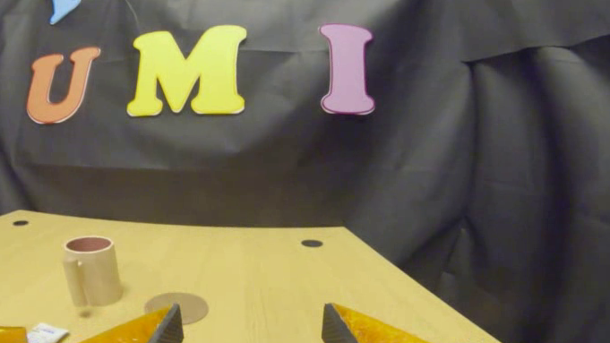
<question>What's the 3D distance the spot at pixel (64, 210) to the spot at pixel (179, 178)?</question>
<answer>18.0 inches</answer>
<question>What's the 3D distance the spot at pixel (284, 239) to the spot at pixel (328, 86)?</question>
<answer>18.5 inches</answer>
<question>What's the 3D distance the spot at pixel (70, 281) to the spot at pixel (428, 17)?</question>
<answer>46.3 inches</answer>
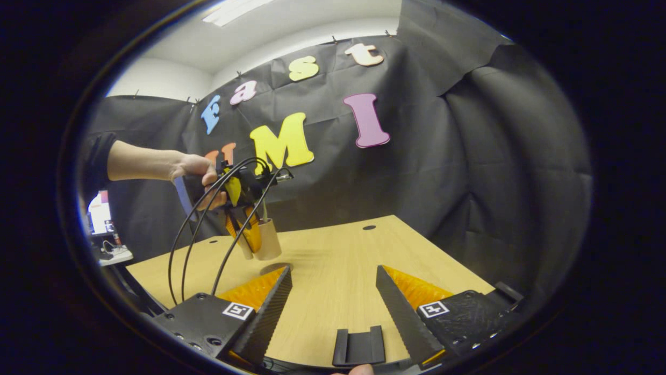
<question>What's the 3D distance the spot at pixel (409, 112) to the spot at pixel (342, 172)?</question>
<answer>18.4 inches</answer>
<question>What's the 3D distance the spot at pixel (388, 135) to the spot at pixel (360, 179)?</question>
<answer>10.1 inches</answer>
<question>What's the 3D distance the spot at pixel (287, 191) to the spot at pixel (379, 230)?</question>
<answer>19.2 inches</answer>
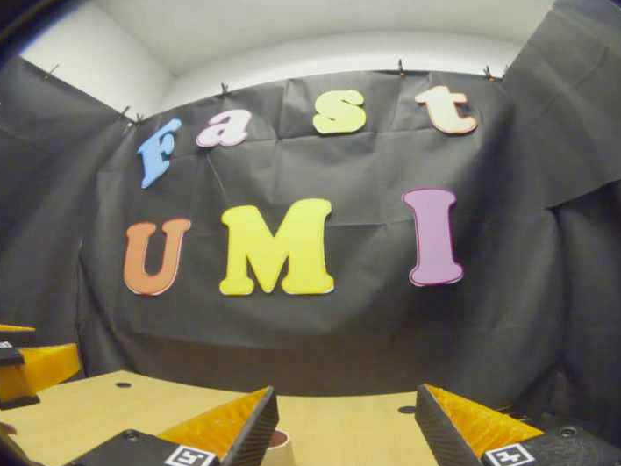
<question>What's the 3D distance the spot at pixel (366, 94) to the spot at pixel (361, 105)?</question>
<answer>3.0 inches</answer>
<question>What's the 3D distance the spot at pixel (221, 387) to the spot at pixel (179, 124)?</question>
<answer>49.3 inches</answer>
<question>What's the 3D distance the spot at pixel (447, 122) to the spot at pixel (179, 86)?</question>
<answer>76.2 inches</answer>
